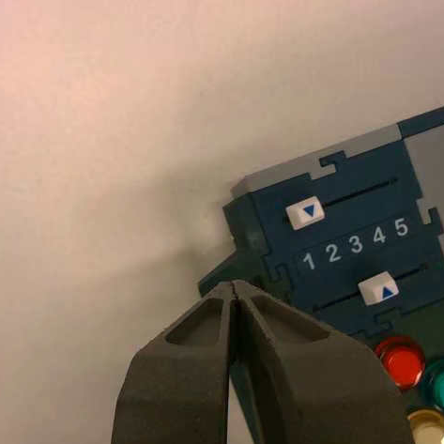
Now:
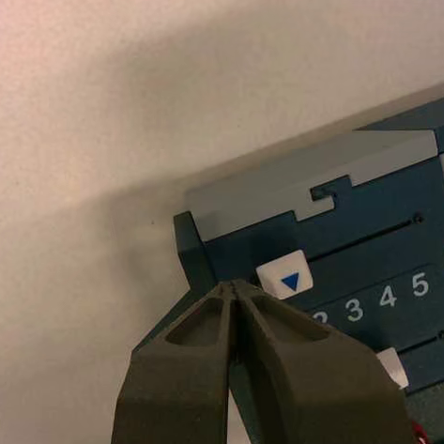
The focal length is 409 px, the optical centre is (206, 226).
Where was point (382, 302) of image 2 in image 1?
[375, 239]
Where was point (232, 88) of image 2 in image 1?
[263, 121]
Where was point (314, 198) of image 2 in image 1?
[322, 165]
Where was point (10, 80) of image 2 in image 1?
[112, 115]
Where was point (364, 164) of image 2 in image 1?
[354, 143]
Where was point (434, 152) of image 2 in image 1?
[399, 137]
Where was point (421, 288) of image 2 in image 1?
[402, 230]
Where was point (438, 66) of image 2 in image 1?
[410, 106]
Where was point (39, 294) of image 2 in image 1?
[118, 269]
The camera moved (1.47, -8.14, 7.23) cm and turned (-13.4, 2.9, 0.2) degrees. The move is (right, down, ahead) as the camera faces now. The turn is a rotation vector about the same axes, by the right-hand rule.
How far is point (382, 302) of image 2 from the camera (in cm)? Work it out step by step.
Same point in image 1: (375, 239)
Lens distortion: small
With the camera's turn undone = (375, 239) rotated by (13.4, -2.9, -0.2) degrees = (354, 142)
Shift in y = 142 - 302 = -160 px
Pixels from centre = 142 - 226 = -84 px
Depth = (focal length * move down - pixels from centre * move ahead) / shift = (409 * (-8.14) - (-84) * 7.23) / (-160) = (-3329.26 - (-607.32)) / (-160) = -2721.94 / (-160) = 17.0 cm
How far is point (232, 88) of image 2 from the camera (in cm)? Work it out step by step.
Same point in image 1: (263, 121)
Lens distortion: small
With the camera's turn undone = (263, 121) rotated by (13.4, -2.9, -0.2) degrees = (246, 11)
Shift in y = 11 - 88 = -77 px
Pixels from centre = 11 - 226 = -215 px
Depth = (focal length * move down - pixels from centre * move ahead) / shift = (409 * (-8.14) - (-215) * 7.23) / (-77) = (-3329.26 - (-1554.45)) / (-77) = -1774.81 / (-77) = 23.0 cm
